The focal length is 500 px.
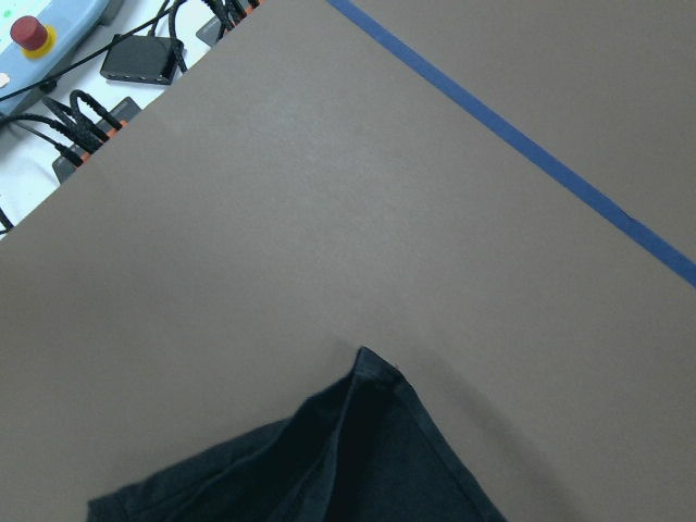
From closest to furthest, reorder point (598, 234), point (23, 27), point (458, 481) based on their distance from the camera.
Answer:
1. point (458, 481)
2. point (598, 234)
3. point (23, 27)

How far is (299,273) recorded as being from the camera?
287 mm

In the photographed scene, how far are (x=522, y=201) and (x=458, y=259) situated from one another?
48 mm

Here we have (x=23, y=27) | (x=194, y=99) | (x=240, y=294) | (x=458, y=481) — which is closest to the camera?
(x=458, y=481)

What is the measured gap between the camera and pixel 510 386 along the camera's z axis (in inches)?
9.85

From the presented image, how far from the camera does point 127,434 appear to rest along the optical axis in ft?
0.90

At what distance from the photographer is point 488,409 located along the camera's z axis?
0.815ft

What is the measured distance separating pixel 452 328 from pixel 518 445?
63 millimetres

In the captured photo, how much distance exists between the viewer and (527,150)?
285 mm

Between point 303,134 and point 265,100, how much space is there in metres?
0.04

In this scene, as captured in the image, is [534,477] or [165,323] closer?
[534,477]

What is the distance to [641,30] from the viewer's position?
0.29 metres

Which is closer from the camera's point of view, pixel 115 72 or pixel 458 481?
pixel 458 481

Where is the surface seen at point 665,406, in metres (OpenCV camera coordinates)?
(0.149, 0.069, 0.236)

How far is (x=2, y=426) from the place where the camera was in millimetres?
289

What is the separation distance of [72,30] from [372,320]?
42.1 cm

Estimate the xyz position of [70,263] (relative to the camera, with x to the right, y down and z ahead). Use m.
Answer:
(-0.175, 0.003, 0.314)

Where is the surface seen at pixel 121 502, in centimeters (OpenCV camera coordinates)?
(-11.8, 12.6, 25.9)

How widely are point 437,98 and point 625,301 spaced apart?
0.510ft

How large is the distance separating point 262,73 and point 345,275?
15.1 centimetres

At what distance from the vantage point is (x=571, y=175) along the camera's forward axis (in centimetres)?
27.6

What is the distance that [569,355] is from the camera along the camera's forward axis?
0.821 feet

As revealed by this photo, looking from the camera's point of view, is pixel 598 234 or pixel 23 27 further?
pixel 23 27
